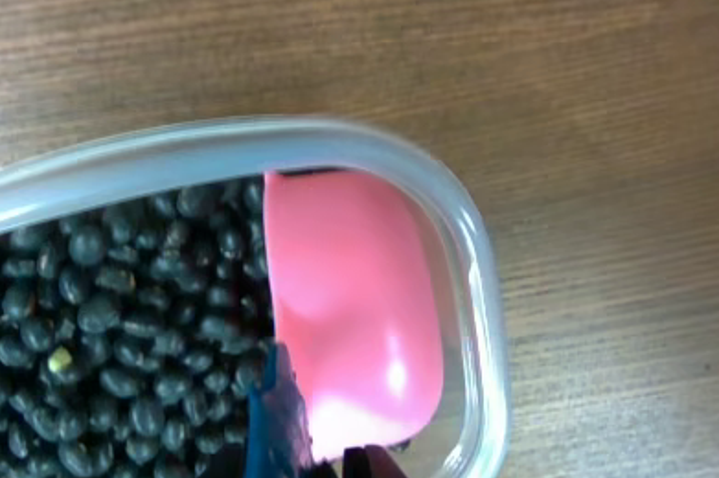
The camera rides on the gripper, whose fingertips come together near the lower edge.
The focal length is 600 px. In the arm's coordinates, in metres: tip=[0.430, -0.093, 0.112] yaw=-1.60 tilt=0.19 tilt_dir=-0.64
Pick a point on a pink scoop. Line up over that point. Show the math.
Pink scoop: at (346, 261)
Where the gripper would land: (285, 347)
Error right in the picture: about 0.014 m
Error up in the picture: about 0.019 m
Picture right, in the arm's axes = (cos(yaw), sin(yaw)) = (cos(-1.60), sin(-1.60)) = (-0.029, -1.000)
Picture up, in the arm's axes = (-sin(yaw), cos(yaw)) = (1.000, -0.029)
Move = error right * picture right + error up * picture up = 0.014 * (-0.029, -1.000) + 0.019 * (1.000, -0.029) = (0.019, -0.015) m
Target = tip + move = (0.430, -0.093) + (0.019, -0.015) = (0.449, -0.108) m
Length of the move = sqrt(0.019^2 + (-0.015)^2) = 0.024 m
Already lined up (within 0.02 m)? 0.024 >= 0.02, so no
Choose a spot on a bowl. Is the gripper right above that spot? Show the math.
Bowl: at (114, 170)
Where the gripper would land: (285, 347)
Error right in the picture: about -0.036 m
Error up in the picture: about 0.042 m
Picture right, in the arm's axes = (cos(yaw), sin(yaw)) = (cos(-1.60), sin(-1.60)) = (-0.029, -1.000)
Picture up, in the arm's axes = (-sin(yaw), cos(yaw)) = (1.000, -0.029)
Move = error right * picture right + error up * picture up = -0.036 * (-0.029, -1.000) + 0.042 * (1.000, -0.029) = (0.043, 0.035) m
Target = tip + move = (0.430, -0.093) + (0.043, 0.035) = (0.473, -0.058) m
Length of the move = sqrt(0.043^2 + 0.035^2) = 0.055 m
Lined up (within 0.02 m)? 0.055 >= 0.02, so no
